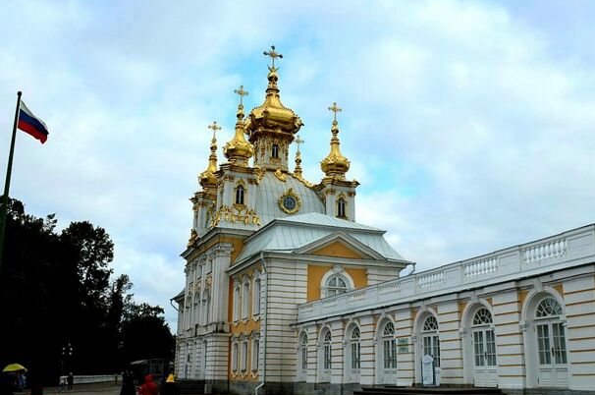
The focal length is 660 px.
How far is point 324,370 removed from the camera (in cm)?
3053

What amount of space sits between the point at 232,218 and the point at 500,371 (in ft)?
84.9

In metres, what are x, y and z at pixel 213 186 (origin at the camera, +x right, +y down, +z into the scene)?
(-6.86, -0.92, 54.43)

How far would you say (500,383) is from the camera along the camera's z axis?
1927 centimetres

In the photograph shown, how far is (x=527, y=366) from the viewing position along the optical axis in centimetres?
1844

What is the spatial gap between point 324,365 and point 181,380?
14435 millimetres

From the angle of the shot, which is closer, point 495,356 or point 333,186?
point 495,356

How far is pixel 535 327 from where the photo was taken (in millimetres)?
18509

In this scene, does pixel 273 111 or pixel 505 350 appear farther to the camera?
pixel 273 111

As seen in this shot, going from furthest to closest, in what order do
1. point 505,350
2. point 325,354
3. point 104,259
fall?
point 104,259
point 325,354
point 505,350

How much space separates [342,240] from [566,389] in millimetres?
20911

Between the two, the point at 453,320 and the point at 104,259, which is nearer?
the point at 453,320

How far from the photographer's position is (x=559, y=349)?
58.0ft

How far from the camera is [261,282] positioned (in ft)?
120

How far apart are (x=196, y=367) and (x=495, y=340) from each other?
28.7m

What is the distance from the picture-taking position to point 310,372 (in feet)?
104

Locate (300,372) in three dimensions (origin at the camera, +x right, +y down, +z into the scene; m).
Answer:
(0.18, 8.79, 33.37)

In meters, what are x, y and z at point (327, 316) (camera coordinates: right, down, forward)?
(1.38, 5.48, 30.48)

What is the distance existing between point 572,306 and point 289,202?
31163 mm

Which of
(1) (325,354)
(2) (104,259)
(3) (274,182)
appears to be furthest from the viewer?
(2) (104,259)

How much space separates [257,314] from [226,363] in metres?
6.07

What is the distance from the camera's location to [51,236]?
5027 cm

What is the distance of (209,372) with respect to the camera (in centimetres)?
4057
